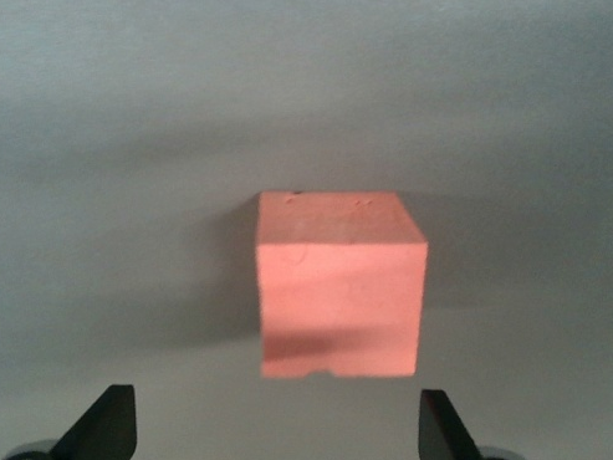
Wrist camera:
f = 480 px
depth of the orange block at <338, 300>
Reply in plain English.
Estimated at 6.9 in.
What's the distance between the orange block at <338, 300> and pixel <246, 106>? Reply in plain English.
About 3.6 in apart.
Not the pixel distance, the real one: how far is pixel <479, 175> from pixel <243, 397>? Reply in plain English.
Just about 6.6 in.
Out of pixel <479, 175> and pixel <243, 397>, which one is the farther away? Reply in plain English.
Pixel <243, 397> is farther.
